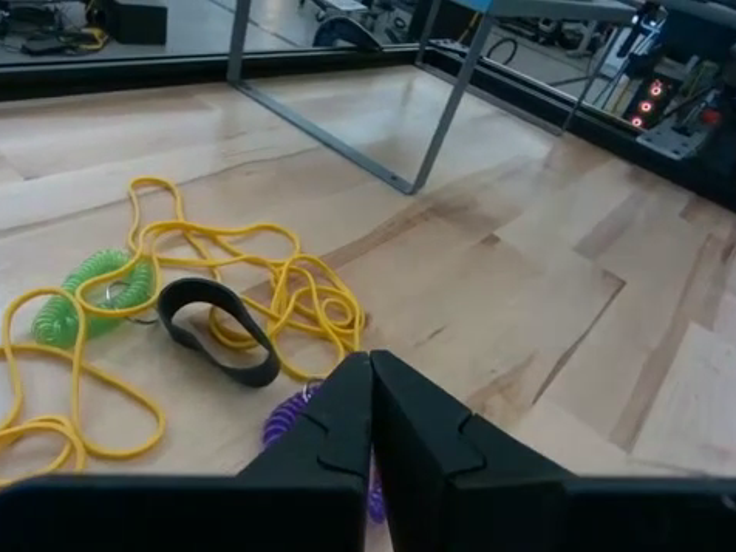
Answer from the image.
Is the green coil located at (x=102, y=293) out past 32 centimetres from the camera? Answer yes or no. no
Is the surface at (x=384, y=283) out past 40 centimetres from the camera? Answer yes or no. no
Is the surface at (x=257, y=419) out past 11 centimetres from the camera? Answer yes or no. yes
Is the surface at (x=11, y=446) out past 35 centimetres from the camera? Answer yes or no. no
